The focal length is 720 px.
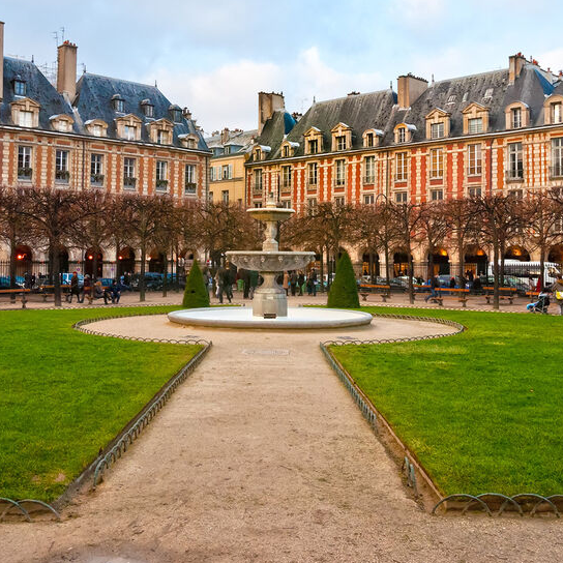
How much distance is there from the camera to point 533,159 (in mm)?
43227

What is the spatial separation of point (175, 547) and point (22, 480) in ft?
5.37

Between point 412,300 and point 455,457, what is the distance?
77.1 ft

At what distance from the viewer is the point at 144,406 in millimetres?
8228

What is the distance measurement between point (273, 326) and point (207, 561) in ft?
40.0

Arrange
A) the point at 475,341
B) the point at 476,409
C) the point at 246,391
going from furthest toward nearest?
the point at 475,341, the point at 246,391, the point at 476,409

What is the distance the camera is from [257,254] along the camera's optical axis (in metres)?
18.3

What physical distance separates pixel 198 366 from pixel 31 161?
35.7 metres

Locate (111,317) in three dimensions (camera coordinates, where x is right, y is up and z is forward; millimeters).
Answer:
(-4954, -1015, 20978)

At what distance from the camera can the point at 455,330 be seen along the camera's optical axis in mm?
17548

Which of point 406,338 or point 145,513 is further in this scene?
point 406,338

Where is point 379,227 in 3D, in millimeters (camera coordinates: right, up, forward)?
(5401, 3044, 39788)

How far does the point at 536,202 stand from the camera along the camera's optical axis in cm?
3539

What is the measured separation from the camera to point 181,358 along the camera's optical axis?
1202cm

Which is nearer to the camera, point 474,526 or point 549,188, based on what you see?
point 474,526

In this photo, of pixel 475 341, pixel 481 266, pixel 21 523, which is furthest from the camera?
pixel 481 266

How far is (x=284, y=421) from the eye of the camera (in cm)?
797

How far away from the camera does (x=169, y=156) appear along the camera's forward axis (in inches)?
1954

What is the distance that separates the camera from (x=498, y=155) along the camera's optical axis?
44698 millimetres

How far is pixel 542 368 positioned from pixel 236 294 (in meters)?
26.4

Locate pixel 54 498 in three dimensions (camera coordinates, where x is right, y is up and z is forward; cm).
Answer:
(-163, -154, 526)

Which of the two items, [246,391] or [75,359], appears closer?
[246,391]

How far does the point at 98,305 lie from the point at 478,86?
1252 inches
